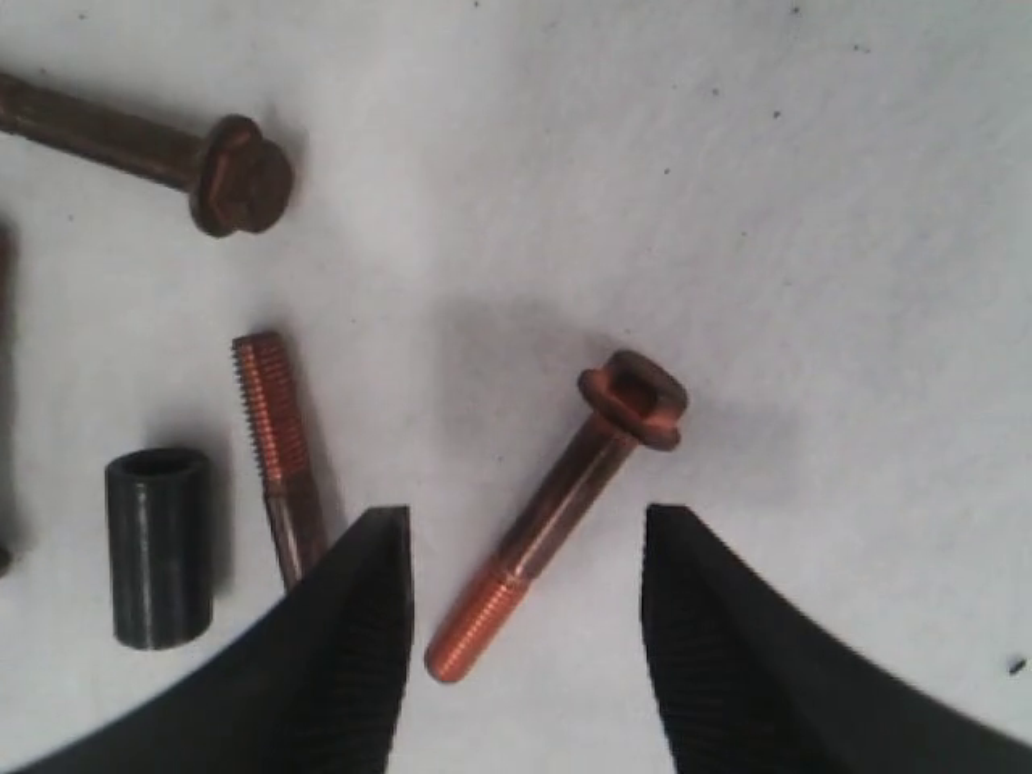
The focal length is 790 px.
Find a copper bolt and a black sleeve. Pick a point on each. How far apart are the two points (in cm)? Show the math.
Copper bolt: pixel (565, 492), depth ~ 14.1 cm
Black sleeve: pixel (163, 550), depth ~ 14.6 cm
Difference in the image plane ~ 7.4 cm
Depth difference = 14.6 - 14.1 = 0.5 cm
Total distance = sqrt(difference in the image plane**2 + depth difference**2) = sqrt(7.4**2 + 0.5**2) = 7.4 cm
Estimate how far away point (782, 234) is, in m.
0.139
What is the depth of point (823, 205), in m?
0.137
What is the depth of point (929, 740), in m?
0.062
